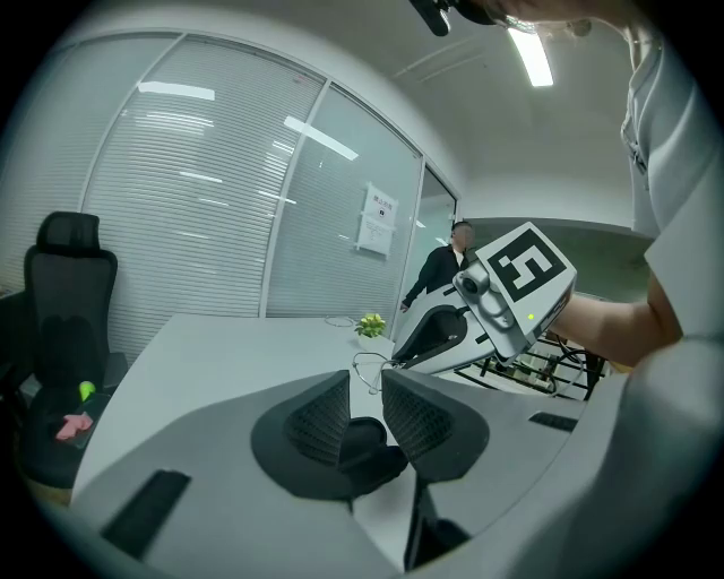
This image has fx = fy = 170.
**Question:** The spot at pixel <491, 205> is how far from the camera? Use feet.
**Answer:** 6

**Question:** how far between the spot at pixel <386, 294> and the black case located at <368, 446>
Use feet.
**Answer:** 4

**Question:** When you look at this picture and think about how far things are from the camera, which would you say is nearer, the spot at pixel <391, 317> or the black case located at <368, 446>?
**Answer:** black case located at <368, 446>

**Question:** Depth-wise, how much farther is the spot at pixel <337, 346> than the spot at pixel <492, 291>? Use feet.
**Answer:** 2

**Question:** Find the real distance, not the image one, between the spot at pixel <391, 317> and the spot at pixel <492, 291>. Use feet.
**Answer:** 4

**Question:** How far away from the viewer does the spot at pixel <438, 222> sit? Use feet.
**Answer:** 6

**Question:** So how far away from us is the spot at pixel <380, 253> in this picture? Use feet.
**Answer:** 4

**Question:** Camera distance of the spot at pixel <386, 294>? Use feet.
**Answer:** 5

